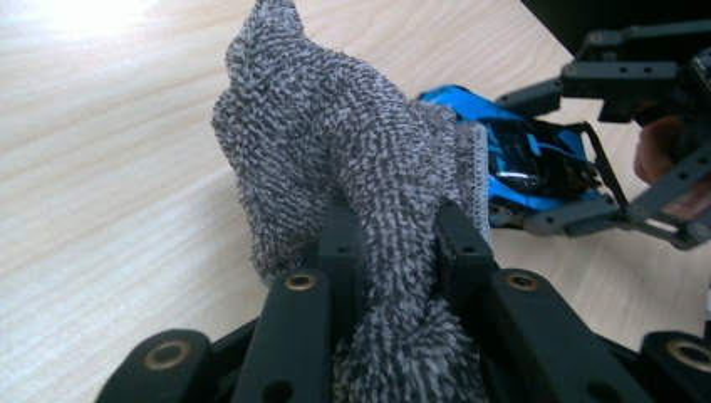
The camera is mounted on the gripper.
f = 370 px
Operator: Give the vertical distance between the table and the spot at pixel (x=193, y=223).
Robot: 0.000m.
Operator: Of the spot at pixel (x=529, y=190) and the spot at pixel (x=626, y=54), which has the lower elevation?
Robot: The spot at pixel (x=529, y=190).
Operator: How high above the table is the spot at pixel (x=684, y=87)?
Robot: 0.117m.
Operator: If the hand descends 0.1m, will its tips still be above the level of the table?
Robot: No.
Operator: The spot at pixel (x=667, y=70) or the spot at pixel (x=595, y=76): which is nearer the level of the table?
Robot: The spot at pixel (x=595, y=76).
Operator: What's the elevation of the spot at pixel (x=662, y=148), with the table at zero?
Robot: 0.086m.
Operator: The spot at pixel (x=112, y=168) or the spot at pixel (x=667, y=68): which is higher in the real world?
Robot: The spot at pixel (x=667, y=68).
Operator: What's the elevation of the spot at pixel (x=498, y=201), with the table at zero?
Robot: 0.064m.
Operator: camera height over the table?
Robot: 0.176m.
